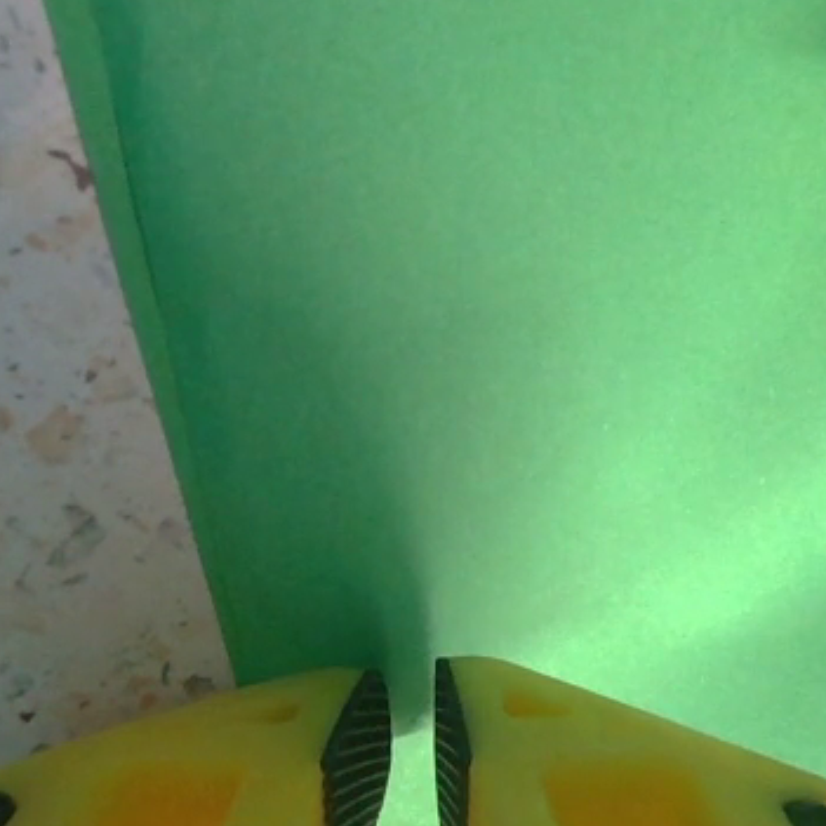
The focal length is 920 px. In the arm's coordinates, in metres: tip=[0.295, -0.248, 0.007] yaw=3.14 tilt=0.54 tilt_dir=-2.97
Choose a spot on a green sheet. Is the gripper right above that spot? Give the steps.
Green sheet: pixel (535, 236)
Spot straight below the gripper: (393, 700)
Offset right in the image ≈ 0.014 m
Offset up in the image ≈ 0.046 m
Image right, in the arm's axes = (cos(yaw), sin(yaw)) = (cos(3.14), sin(3.14)) = (-1.000, 0.002)
Image up, in the arm's axes = (-sin(yaw), cos(yaw)) = (-0.002, -1.000)
Move = offset right × image right + offset up × image up = 0.014 × (-1.000, 0.002) + 0.046 × (-0.002, -1.000) = (-0.014, -0.046) m
Target = tip + move = (0.295, -0.248) + (-0.014, -0.046) = (0.281, -0.294) m
Distance to move = √((-0.014)² + (-0.046)²) = 0.048 m
Lined up (within 0.02 m)? 0.048 ≥ 0.02, so no
